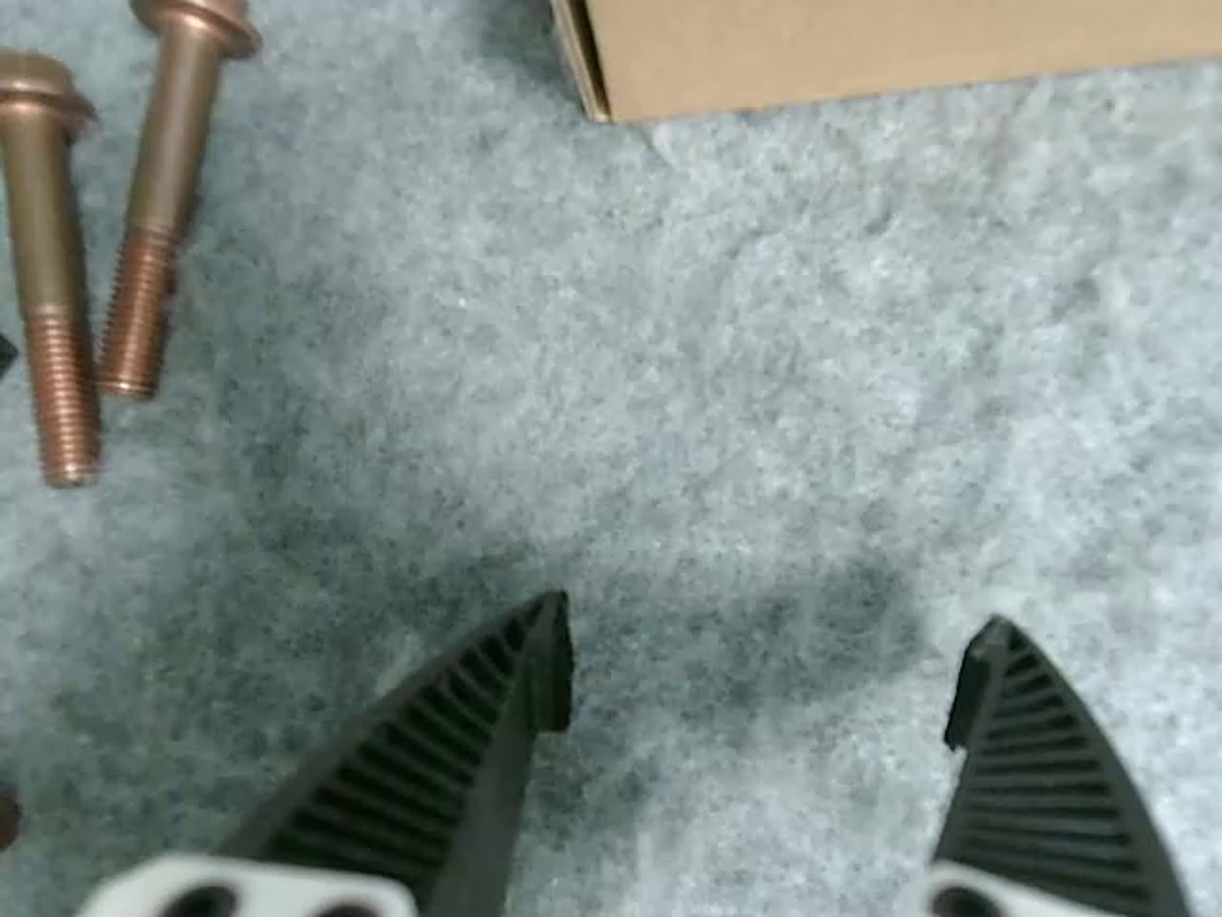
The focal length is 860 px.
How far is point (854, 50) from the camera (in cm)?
13.2
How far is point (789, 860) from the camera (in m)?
0.130
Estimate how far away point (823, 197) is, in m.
0.144
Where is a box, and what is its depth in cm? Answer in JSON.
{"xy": [898, 50], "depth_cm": 13.3}
